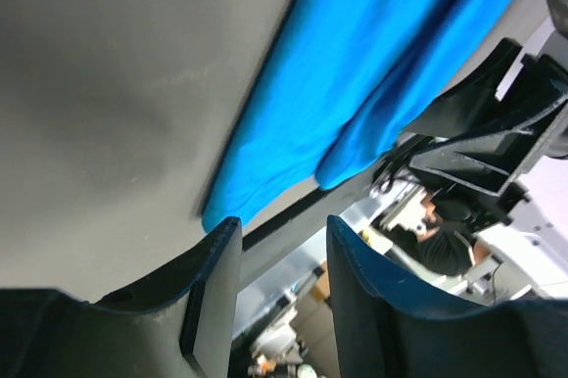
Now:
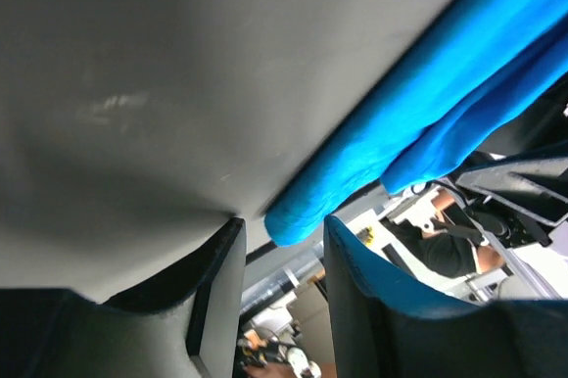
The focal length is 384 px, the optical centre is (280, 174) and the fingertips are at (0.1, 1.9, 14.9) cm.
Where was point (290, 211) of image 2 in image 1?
[215, 207]
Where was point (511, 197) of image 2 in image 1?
[458, 174]
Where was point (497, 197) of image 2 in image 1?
[445, 175]
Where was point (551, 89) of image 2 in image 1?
[478, 77]
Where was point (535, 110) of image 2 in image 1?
[468, 96]
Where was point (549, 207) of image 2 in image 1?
[491, 179]
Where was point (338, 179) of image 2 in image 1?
[253, 177]
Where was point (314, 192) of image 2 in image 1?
[229, 188]
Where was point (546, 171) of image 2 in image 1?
[483, 148]
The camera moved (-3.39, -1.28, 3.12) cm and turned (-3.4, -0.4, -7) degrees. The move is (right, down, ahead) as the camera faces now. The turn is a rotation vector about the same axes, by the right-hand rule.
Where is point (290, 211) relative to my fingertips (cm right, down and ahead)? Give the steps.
In image 1: (215, 207)
Lens distortion: small
Corrected for the turn = (215, 207) rotated by (3.4, 0.4, 7) degrees = (216, 176)
Shift in x = 216 − 290 = -74 px
Pixels from centre = 216 − 280 = -64 px
Depth = (focal length × move right − pixels from centre × move ahead) / shift = (384 × (-3.39) − (-64) × 3.12) / (-74) = (-1301.76 − (-199.68)) / (-74) = -1102.08 / (-74) = 14.9 cm
Right of the camera = (x − centre x) × depth / focal length = (290 − 280) × 14.9 / 384 = 0.4 cm
Down from the camera = (y − centre y) × depth / focal length = (211 − 174) × 14.9 / 384 = 1.4 cm
Offset = (right, down, depth) − fingertips = (0.4, 1.4, 14.9) − (0.1, 1.9, 14.9) = (0.3, -0.5, 0.0) cm
Between the fingers? yes
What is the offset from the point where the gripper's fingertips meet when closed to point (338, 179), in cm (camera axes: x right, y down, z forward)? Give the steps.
In image 1: (253, 177)
Lens distortion: small
Corrected for the turn = (253, 177) rotated by (3.4, 0.4, 7) degrees = (257, 151)
Shift in x = 257 − 338 = -81 px
Pixels from centre = 257 − 280 = -23 px
Depth = (focal length × move right − pixels from centre × move ahead) / shift = (384 × (-3.39) − (-23) × 3.12) / (-81) = (-1301.76 − (-71.76)) / (-81) = -1230 / (-81) = 15.2 cm
Right of the camera = (x − centre x) × depth / focal length = (338 − 280) × 15.2 / 384 = 2.3 cm
Down from the camera = (y − centre y) × depth / focal length = (179 − 174) × 15.2 / 384 = 0.2 cm
Offset = (right, down, depth) − fingertips = (2.3, 0.2, 15.2) − (0.1, 1.9, 14.9) = (2.2, -1.7, 0.3) cm
Between the fingers? no
